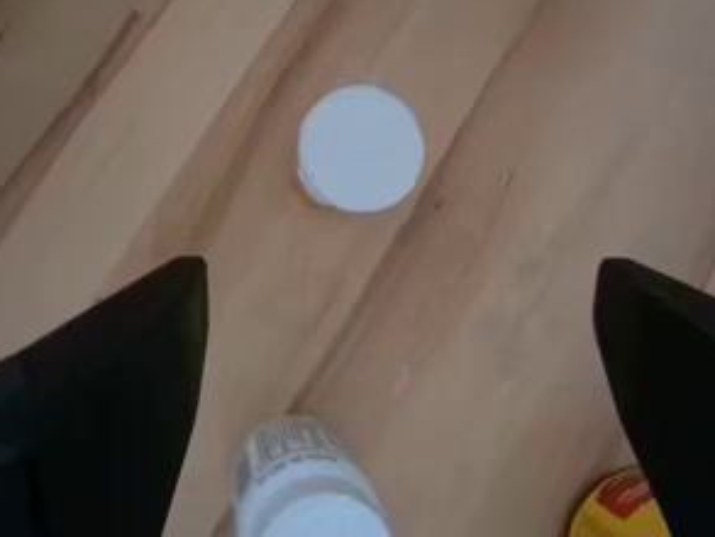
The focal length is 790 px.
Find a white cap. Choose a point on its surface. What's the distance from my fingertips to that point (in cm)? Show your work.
Where the fingertips would meet: at (415, 301), depth ≈ 11.0 cm
White cap: at (362, 135), depth ≈ 27.9 cm
Ahead = object depth − fingertip depth = 27.9 − 11.0 = 16.9 cm
Right of the fingertips ≈ -0.3 cm
Down from the fingertips ≈ -2.9 cm
Straight-line distance = √(ahead² + right² + down²) = √(16.9² + (-0.3)² + (-2.9)²) = 17.1 cm
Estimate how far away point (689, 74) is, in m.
0.379
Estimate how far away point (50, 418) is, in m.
0.062
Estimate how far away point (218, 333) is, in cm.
33.0
